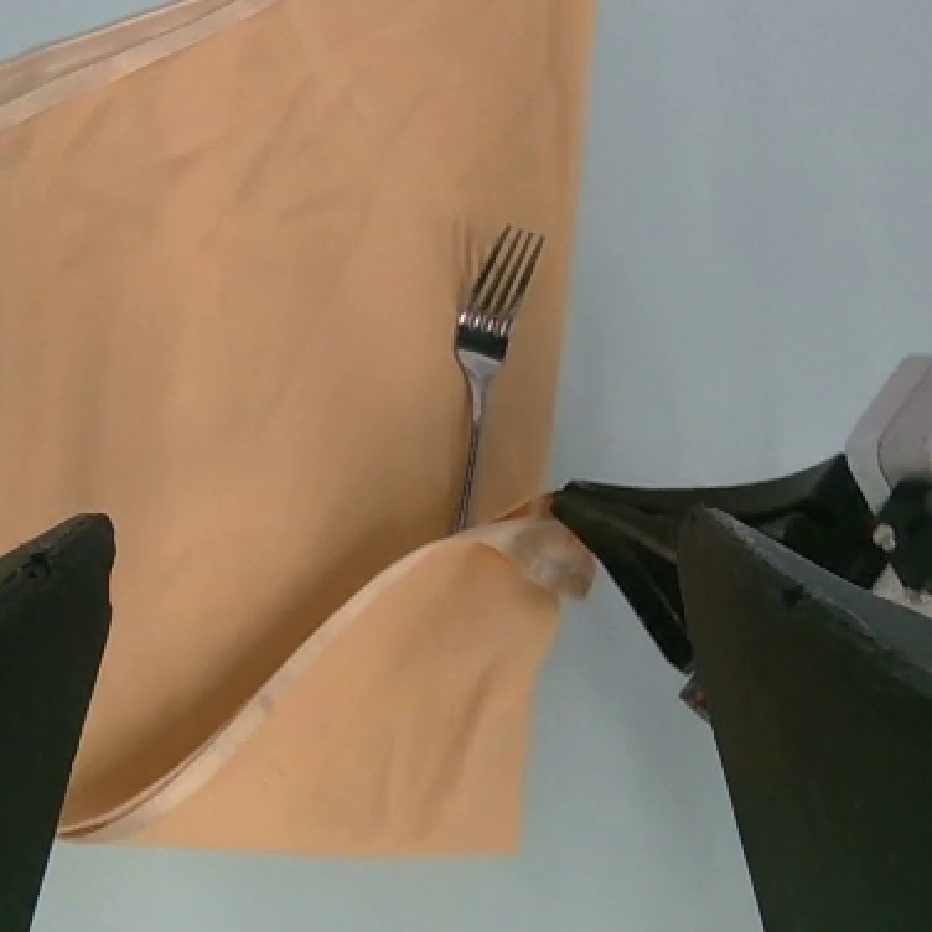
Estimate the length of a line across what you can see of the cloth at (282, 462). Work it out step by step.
True span ≈ 33.2 cm
Edges: (114, 27), (434, 852)
Span in the image = √((434 − 114)² + (852 − 27)²) = 885 px
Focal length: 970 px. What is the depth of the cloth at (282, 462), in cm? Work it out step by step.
Distance from the camera = focal length × true span ÷ span in the image = 970 × 33.2 ÷ 885 = 36.4 cm
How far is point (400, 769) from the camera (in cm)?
36.5
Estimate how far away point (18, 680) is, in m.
0.112
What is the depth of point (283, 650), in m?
0.344
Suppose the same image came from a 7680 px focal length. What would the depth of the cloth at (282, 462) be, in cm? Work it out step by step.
Distance from the camera = focal length × true span ÷ span in the image = 7680 × 33.2 ÷ 885 = 288.1 cm
